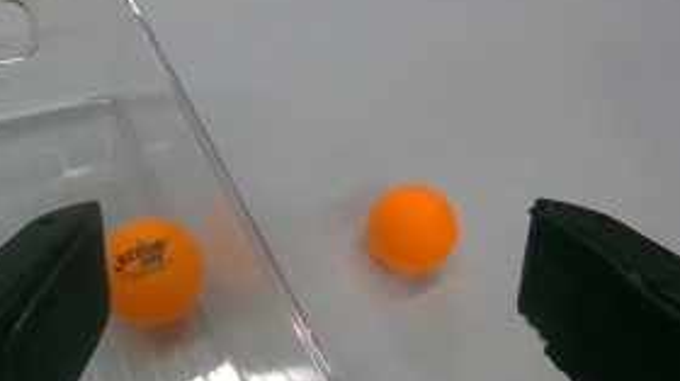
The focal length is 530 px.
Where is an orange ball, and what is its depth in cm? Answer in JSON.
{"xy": [156, 268], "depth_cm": 18.8}
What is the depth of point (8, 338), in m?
0.064
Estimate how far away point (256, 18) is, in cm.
34.3
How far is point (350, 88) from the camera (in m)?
0.319
